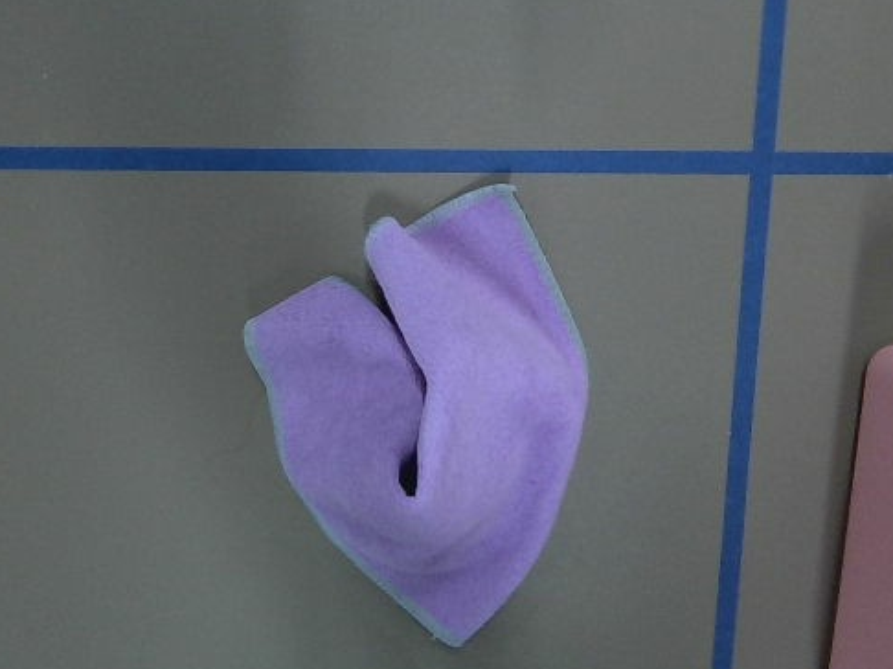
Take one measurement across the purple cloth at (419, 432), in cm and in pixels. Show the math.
Real size ≈ 14.3 cm
Edge pixels: (296, 489), (585, 357)
Size in pixels = sqrt((585 - 296)^2 + (489 - 357)^2) = 318 px
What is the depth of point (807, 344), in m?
0.39
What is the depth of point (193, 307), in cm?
38.6
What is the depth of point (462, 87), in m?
0.37
